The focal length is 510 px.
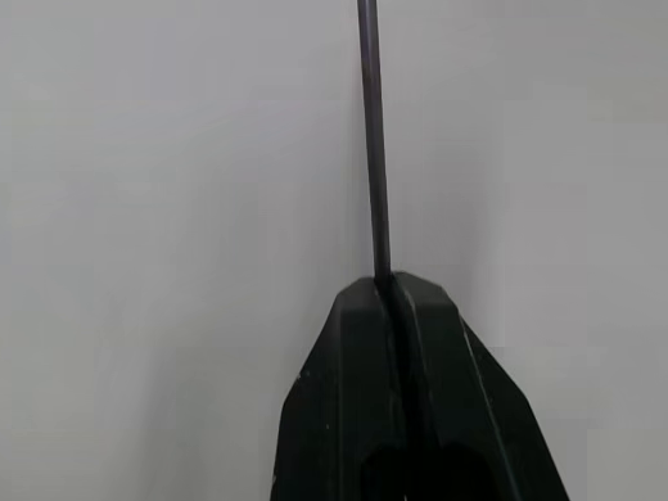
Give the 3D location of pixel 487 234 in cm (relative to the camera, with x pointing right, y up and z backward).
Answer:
(4.0, 0.4, -13.2)

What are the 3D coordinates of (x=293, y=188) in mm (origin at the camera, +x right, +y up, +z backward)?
(-9, 15, -121)

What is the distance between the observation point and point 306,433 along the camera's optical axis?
61 mm

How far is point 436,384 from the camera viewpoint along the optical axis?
0.207 ft

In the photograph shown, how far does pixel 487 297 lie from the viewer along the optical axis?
134 mm

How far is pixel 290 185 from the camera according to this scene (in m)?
0.121

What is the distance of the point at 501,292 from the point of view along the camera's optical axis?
13.5cm

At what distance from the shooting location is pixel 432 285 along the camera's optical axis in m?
0.081

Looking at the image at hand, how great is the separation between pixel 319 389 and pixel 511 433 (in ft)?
0.079

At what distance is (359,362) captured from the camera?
6.7 centimetres

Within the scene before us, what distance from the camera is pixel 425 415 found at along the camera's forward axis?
0.062 m

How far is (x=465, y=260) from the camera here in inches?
5.16

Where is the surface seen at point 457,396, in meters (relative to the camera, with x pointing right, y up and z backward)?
(0.015, -0.018, -0.062)

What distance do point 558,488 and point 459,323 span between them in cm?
2.4
